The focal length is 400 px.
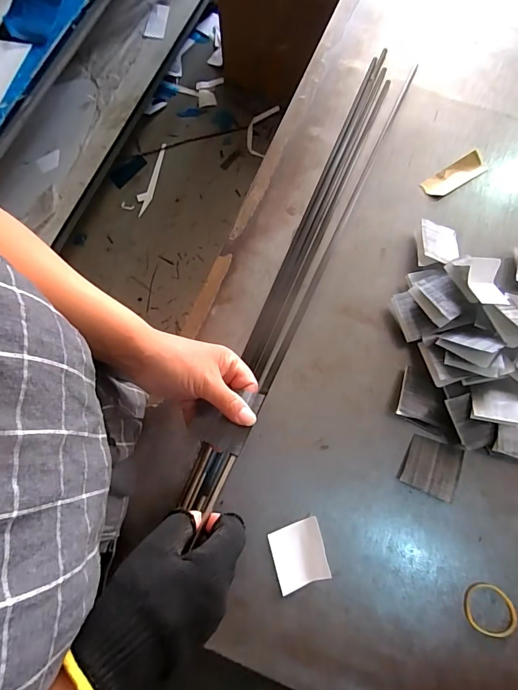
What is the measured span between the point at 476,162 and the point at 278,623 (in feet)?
1.940

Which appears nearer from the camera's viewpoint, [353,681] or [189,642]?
[189,642]

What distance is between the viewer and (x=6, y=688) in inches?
6.79

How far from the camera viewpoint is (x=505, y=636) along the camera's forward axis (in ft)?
1.247

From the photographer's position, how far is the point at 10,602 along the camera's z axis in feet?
0.587

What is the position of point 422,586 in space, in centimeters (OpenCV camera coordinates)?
(16.1, 23.9, 39.0)

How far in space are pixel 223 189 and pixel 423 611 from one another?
1.411 m

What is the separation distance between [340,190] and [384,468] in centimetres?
34.2

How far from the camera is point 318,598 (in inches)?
15.25

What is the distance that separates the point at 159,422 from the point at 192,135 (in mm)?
1433

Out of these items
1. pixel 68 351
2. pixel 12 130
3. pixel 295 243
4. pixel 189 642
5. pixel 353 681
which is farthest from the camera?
pixel 12 130

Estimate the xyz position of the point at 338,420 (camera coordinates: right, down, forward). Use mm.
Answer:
(87, 84, 436)

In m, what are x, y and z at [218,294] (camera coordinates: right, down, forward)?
(-0.048, -0.060, 0.470)

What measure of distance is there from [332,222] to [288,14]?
1113mm

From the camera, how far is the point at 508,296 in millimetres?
463

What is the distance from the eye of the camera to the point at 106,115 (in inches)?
53.72

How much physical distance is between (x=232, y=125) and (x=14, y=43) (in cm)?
73.9

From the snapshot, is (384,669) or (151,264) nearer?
(384,669)

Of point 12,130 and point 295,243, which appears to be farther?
point 12,130

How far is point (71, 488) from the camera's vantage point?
0.234 m

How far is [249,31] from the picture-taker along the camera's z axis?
1.360 metres

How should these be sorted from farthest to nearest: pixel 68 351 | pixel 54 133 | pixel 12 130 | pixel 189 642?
pixel 54 133 > pixel 12 130 > pixel 189 642 > pixel 68 351

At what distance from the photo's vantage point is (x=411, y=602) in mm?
385
